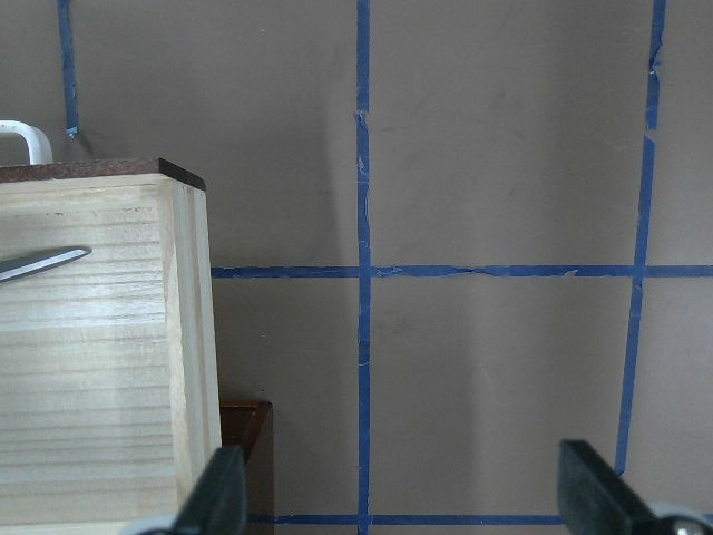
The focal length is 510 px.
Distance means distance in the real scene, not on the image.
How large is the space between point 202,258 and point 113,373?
0.10 metres

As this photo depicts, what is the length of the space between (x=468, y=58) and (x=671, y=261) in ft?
0.81

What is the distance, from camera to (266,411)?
1.488 ft

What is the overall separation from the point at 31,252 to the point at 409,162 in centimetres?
28.6

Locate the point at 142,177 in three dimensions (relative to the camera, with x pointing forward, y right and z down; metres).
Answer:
(0.283, -0.122, -0.048)

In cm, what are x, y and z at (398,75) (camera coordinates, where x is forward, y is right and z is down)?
(42.2, 2.9, -15.5)

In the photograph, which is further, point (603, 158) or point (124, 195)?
point (603, 158)

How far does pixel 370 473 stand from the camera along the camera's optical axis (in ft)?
1.57

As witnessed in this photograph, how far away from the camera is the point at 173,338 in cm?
29.7

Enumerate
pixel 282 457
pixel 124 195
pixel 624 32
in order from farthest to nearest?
pixel 282 457, pixel 624 32, pixel 124 195

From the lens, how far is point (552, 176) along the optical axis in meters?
0.43

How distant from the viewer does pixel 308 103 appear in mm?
426

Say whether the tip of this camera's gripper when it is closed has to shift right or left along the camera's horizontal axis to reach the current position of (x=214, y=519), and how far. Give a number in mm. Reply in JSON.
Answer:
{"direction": "left", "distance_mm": 44}

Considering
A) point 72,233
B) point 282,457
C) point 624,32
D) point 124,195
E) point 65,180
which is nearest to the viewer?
point 65,180

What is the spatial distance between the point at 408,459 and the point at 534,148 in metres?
0.30

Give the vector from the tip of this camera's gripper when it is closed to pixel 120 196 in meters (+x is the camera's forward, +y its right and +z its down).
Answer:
(0.155, -0.159, -0.101)

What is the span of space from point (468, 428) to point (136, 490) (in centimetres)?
27.9

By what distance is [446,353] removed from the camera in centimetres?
46.1

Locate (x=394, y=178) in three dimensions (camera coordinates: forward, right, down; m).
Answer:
(0.436, 0.027, -0.072)

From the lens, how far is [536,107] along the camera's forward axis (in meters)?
0.42

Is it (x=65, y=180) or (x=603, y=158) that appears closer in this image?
(x=65, y=180)

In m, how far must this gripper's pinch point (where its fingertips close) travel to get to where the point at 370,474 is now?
0.35

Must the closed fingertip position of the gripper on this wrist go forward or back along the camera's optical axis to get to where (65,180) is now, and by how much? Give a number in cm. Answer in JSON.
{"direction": "forward", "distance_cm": 12.1}

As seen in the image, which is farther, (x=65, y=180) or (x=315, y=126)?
(x=315, y=126)

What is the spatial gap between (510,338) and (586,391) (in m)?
0.09

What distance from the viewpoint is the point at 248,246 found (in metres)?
0.45

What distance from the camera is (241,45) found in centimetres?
41.9
